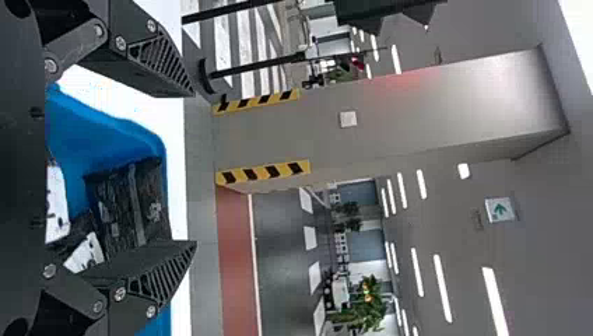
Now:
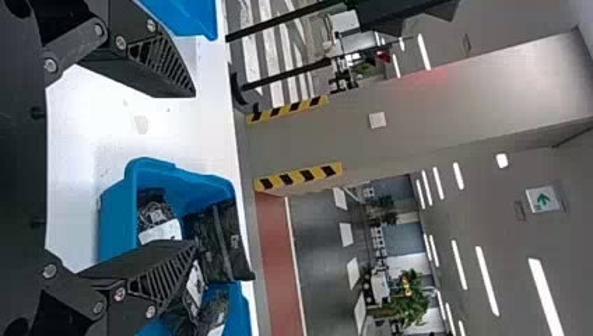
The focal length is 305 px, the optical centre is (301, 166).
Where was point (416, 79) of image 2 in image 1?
[387, 80]
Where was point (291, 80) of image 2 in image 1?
[264, 73]
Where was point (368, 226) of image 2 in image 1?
[332, 231]
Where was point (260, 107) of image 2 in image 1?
[228, 97]
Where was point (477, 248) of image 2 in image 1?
[435, 256]
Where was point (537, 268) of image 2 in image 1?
[490, 276]
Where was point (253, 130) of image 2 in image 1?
[219, 121]
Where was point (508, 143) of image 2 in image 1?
[472, 152]
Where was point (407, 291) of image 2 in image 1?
[367, 297]
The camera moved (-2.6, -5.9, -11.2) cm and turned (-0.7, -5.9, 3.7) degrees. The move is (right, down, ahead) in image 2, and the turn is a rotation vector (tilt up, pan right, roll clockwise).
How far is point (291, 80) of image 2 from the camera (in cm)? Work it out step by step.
Match in image 1: (264, 73)
Lens distortion: small
Corrected for the turn = (264, 73) rotated by (0.7, 5.9, -3.7) degrees = (289, 71)
Parallax in y = 71 − 80 = -9 px, too small to triangulate
Depth ≈ 491.6 cm
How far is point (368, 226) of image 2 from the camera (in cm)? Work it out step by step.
Match in image 1: (332, 231)
Lens distortion: small
Corrected for the turn = (332, 231) rotated by (0.7, 5.9, -3.7) degrees = (368, 225)
Parallax in y = 225 − 226 = -1 px, too small to triangulate
Depth ≈ 1184.3 cm
